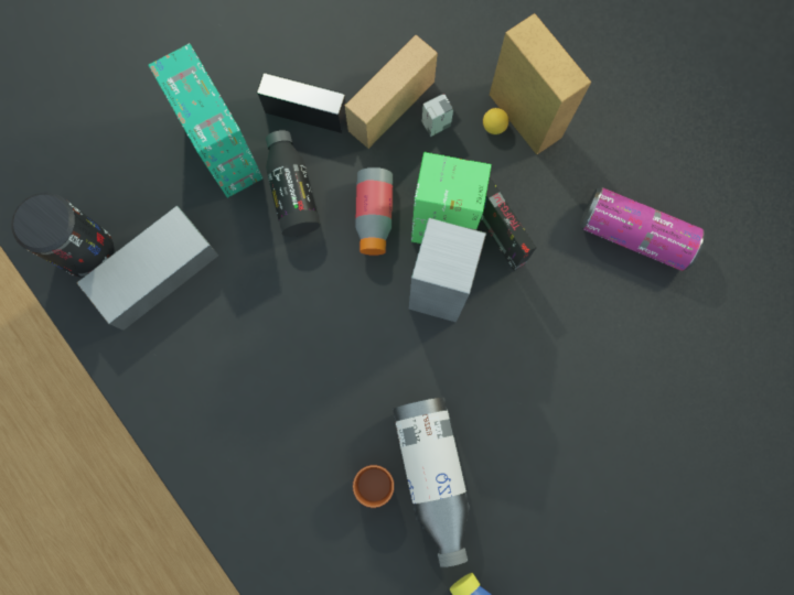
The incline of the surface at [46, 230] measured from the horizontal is 0 deg.
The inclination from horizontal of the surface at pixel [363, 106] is 0 deg.
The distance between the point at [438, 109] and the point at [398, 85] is 56 millimetres.
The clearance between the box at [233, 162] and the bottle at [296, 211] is 8 millimetres.
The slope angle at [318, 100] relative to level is 0 deg.
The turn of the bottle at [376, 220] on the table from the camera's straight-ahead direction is 0 deg.
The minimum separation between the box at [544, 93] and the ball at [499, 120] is 5 millimetres.
